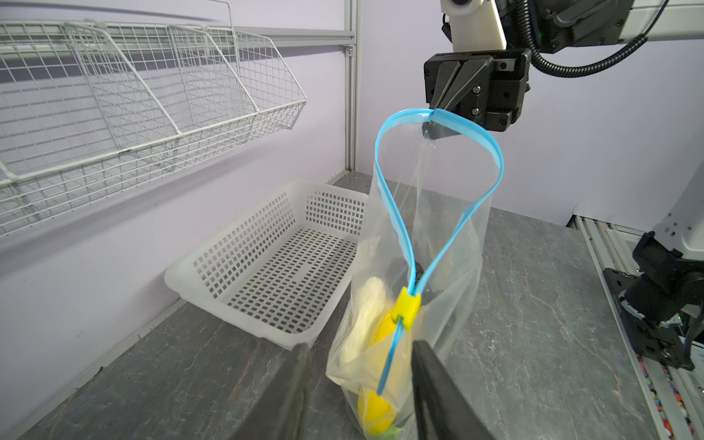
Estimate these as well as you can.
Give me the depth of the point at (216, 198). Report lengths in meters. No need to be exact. roughly 0.50 meters
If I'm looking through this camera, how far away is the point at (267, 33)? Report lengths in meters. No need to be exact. roughly 0.47 meters
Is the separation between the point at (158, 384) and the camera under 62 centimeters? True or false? true
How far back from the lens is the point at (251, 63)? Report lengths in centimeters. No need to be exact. roughly 47 centimeters
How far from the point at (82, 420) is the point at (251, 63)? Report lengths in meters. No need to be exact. roughly 0.56 meters
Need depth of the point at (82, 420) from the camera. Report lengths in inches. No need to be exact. roughly 12 inches
